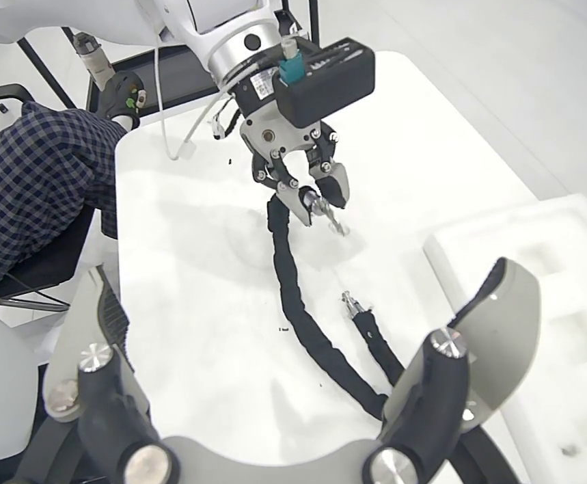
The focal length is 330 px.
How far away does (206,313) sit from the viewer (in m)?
0.429

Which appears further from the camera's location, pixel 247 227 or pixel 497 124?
pixel 497 124

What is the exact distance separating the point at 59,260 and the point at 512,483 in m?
0.821

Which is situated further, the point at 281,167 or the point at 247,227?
the point at 247,227

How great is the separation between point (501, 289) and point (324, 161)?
0.833 feet

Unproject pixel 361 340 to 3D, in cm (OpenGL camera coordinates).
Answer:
(8.0, -11.9, -39.1)

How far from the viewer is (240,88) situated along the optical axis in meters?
0.298

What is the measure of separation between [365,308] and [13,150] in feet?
2.080

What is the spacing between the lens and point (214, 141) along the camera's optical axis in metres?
0.593

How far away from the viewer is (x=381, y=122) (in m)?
0.570

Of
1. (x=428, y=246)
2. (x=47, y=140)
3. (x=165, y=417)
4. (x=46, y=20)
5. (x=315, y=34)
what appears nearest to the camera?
(x=46, y=20)

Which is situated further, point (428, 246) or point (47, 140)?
point (47, 140)

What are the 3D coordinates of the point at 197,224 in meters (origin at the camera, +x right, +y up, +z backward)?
(-0.150, 0.026, -0.504)

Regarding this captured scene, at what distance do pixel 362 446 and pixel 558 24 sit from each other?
250.8cm

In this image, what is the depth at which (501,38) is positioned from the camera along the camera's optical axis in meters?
1.683

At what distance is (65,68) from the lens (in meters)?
2.065

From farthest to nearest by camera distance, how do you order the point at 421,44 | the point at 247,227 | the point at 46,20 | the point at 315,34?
the point at 421,44 > the point at 315,34 > the point at 247,227 > the point at 46,20

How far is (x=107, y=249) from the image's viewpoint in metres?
1.200

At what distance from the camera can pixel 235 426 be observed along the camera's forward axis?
0.358m

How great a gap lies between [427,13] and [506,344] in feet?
7.790

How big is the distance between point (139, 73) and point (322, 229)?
105.5 cm

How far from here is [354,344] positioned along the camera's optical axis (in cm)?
39.0

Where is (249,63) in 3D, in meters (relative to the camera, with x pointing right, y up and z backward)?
(-0.039, 0.155, -0.283)
